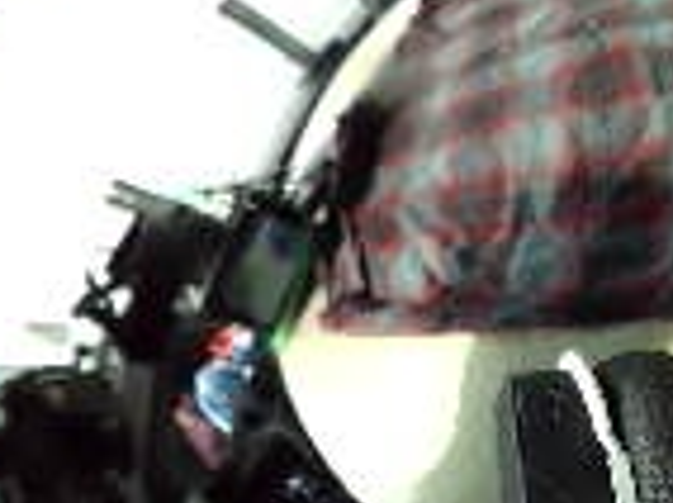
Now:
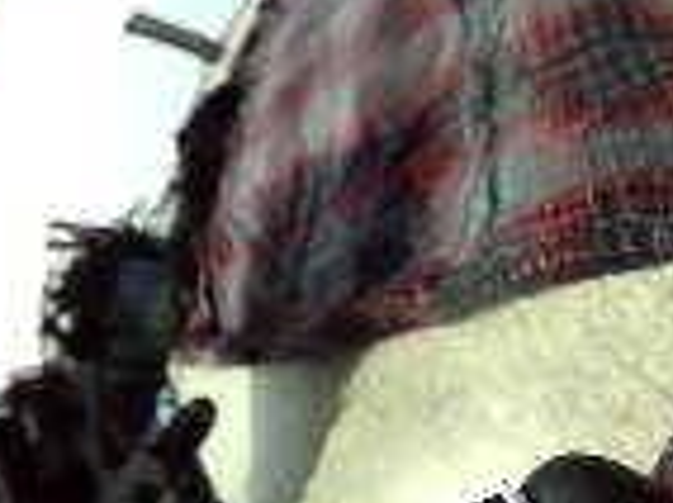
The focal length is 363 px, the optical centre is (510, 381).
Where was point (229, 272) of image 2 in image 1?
[395, 252]
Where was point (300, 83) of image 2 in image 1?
[488, 107]
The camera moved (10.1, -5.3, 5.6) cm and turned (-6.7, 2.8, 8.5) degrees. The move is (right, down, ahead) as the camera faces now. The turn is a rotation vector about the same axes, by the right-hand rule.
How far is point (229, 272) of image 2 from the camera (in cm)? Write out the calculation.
Same point in image 1: (395, 252)
Lens distortion: too large to triangulate
Depth ≈ 27.1 cm
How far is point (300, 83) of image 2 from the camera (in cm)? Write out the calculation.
Same point in image 1: (488, 107)
Lens distortion: too large to triangulate
Depth ≈ 23.1 cm
